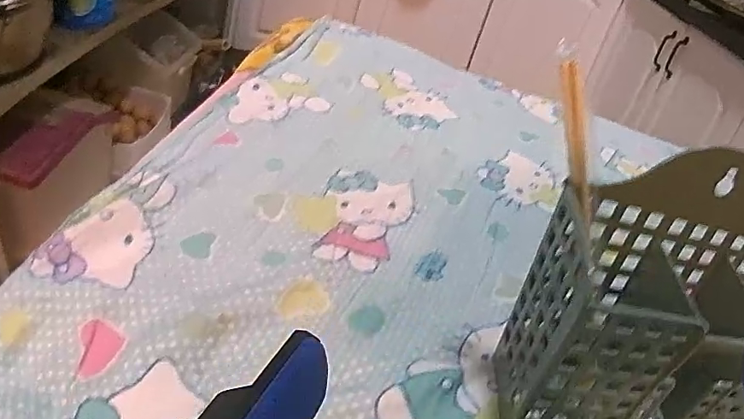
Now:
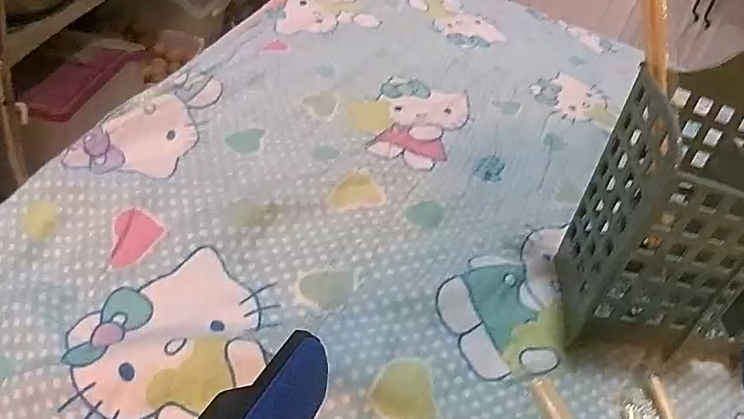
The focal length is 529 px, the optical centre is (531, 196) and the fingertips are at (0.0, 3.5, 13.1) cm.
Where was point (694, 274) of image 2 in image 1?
[621, 382]
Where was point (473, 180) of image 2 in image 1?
[415, 280]
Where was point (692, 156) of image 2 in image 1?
[612, 278]
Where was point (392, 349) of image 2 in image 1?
out of view
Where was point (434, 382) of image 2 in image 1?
out of view
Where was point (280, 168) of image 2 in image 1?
[230, 275]
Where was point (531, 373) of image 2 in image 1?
out of view
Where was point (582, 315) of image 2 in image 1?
[515, 417]
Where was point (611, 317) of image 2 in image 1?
out of view
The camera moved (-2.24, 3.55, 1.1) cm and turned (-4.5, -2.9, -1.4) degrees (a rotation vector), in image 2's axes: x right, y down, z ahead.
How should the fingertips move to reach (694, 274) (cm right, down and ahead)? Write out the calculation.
Same point in image 1: (621, 382)
Lens distortion: too large to triangulate
Depth by eye ≈ 23.3 cm
Right of the camera ≈ 7.5 cm
Down from the camera ≈ 3.6 cm
Offset = (right, down, depth) - fingertips = (7.5, 3.6, 23.3) - (0.0, 3.5, 13.1) = (7.5, 0.1, 10.2) cm
Is that point where the fingertips would close? no
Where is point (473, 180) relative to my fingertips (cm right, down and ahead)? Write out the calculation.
Same point in image 1: (415, 280)
Lens distortion: small
With the camera's turn undone = (415, 280) rotated by (4.5, 2.9, 1.4) degrees = (442, 235)
Disparity in y = 235 - 180 = 55 px
Pixels from centre = 235 - 196 = 39 px
Depth = (focal length * move down - pixels from centre * move ahead) / disparity = (529 * 3.55 - 39 * 1.1) / 55 = (1877.95 - 42.9) / 55 = 1835.05 / 55 = 33.4 cm
Right of the camera = (x - centre x) * depth / focal length = (473 - 531) * 33.4 / 529 = -3.7 cm
Down from the camera = (y - centre y) * depth / focal length = (180 - 196) * 33.4 / 529 = -1.0 cm
Offset = (right, down, depth) - fingertips = (-3.7, -1.0, 33.4) - (0.0, 3.5, 13.1) = (-3.7, -4.5, 20.3) cm
Is that point where the fingertips would close? no
